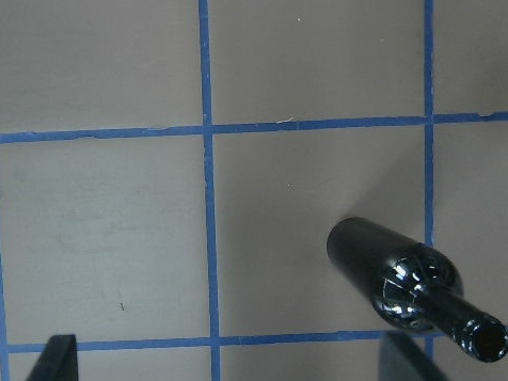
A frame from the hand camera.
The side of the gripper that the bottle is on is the right.
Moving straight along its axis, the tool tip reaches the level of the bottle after 20.9 cm.
